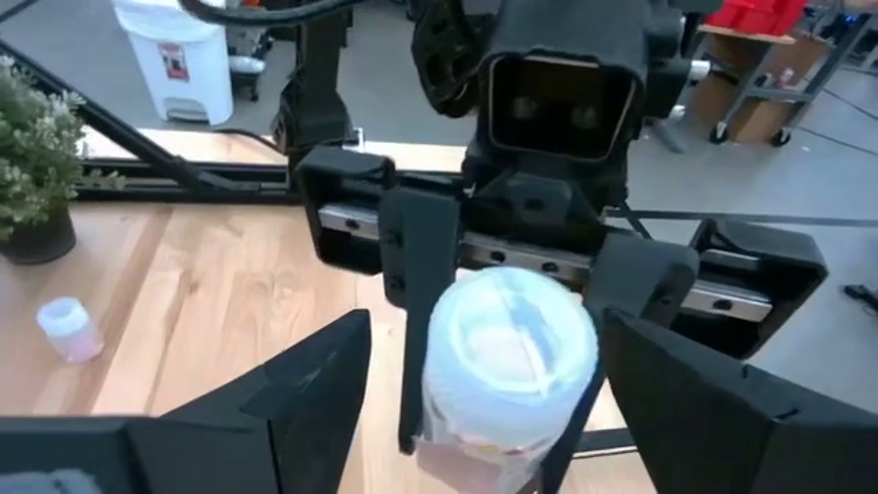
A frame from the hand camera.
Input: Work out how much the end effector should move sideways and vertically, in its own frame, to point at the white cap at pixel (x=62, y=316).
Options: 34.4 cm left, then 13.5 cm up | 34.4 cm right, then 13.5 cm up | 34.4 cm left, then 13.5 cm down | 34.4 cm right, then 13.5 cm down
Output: 34.4 cm left, then 13.5 cm down
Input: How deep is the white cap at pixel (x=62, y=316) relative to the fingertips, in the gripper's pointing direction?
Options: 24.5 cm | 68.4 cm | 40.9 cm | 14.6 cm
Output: 24.5 cm
